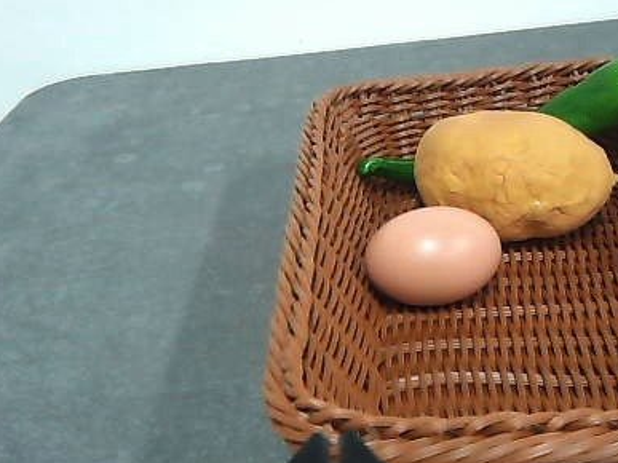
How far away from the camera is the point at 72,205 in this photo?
1.599 ft

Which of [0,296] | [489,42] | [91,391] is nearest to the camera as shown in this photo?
[91,391]

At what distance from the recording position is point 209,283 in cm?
38.7

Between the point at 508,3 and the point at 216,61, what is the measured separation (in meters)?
0.28

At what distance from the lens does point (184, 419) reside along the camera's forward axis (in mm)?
300

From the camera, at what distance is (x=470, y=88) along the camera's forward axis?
1.413 feet

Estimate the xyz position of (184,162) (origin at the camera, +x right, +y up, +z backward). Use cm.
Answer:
(-8.9, 5.0, -52.8)

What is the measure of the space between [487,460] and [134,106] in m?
0.54

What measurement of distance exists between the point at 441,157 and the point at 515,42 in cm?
38.3

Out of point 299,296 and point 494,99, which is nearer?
point 299,296

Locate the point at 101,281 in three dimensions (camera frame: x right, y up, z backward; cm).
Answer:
(-11.4, -2.8, -40.1)

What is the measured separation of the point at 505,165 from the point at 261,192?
188 millimetres

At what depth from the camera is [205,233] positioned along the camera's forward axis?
435mm

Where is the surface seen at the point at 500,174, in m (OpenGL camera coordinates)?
(0.087, 0.026, -0.329)

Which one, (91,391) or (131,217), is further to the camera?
(131,217)

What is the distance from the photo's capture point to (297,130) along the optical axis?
22.04 inches

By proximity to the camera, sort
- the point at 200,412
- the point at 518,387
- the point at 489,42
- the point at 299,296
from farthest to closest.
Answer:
the point at 489,42 > the point at 200,412 > the point at 518,387 > the point at 299,296

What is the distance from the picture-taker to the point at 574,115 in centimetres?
38.3

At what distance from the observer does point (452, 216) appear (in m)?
0.31

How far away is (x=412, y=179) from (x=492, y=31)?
14.49 inches

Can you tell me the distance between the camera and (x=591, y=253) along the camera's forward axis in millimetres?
348

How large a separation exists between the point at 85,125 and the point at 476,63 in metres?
0.34
